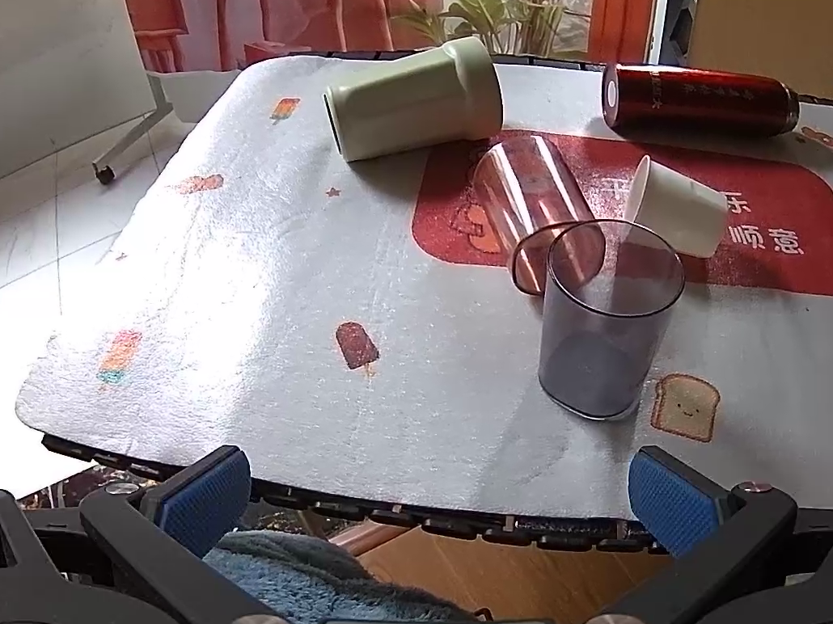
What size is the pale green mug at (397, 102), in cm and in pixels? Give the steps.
Actual size ≈ 13.6 cm
Edge pixels: (329, 115), (499, 84)
Apparent size = √((499 - 329)² + (115 - 84)²) = 173 px
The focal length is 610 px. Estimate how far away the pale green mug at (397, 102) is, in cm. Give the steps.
Depth = focal length · actual size / apparent size = 610 · 13.6 / 173 = 48.0 cm
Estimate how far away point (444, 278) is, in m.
0.404
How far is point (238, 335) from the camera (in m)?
0.374
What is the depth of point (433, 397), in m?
0.341
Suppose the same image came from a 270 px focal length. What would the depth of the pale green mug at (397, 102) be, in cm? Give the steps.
Depth = focal length · actual size / apparent size = 270 · 13.6 / 173 = 21.2 cm
